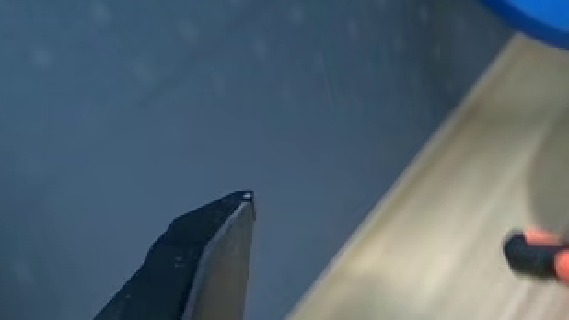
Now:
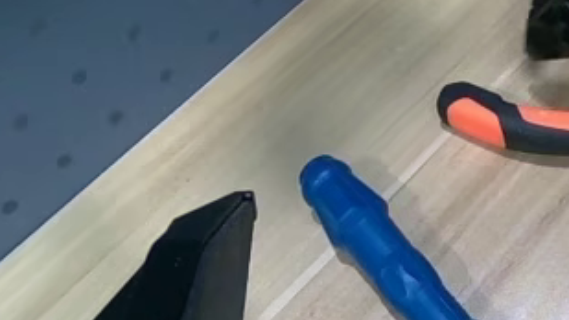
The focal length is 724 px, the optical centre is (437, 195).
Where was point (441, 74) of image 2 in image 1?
out of view
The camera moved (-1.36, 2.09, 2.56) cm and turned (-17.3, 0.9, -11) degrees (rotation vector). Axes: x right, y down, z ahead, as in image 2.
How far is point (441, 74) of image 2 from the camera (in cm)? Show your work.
In image 1: out of view, so can't triangulate
Depth ~ 28.4 cm
